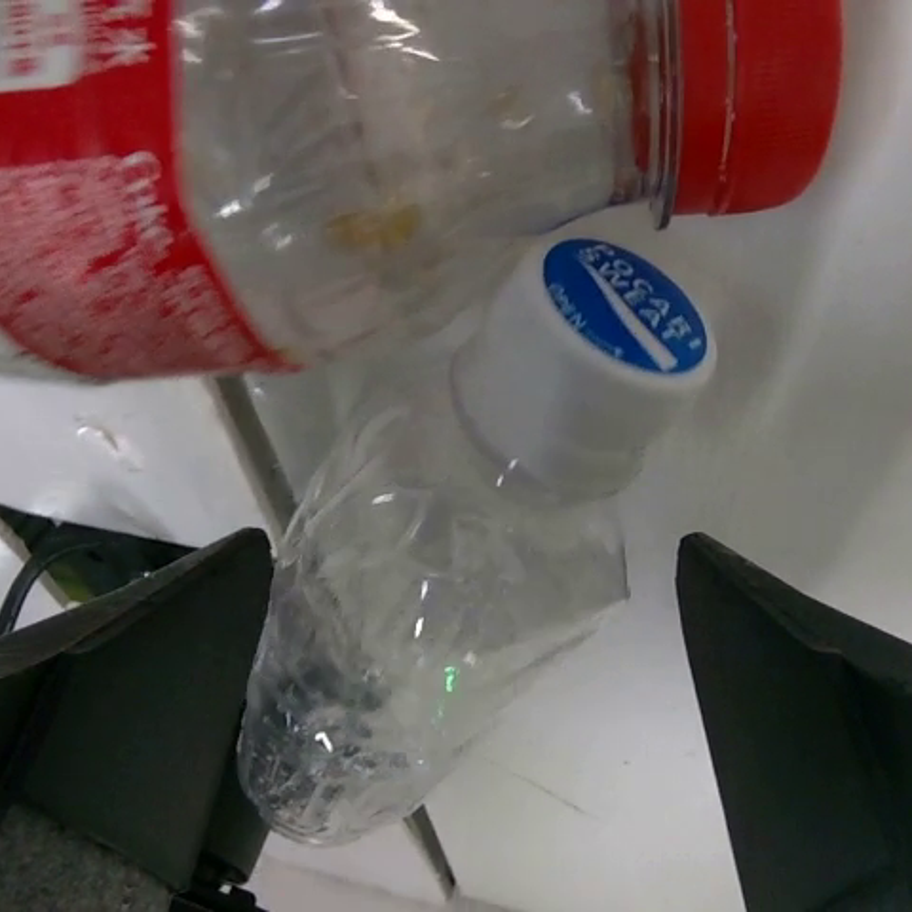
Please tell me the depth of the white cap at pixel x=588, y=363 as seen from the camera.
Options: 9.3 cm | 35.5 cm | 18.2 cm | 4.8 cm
9.3 cm

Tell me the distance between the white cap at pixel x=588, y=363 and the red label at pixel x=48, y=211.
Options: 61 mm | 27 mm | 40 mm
61 mm

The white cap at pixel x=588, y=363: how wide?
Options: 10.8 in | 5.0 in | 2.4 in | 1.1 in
1.1 in

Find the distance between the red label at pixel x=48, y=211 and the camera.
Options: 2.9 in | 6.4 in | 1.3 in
2.9 in

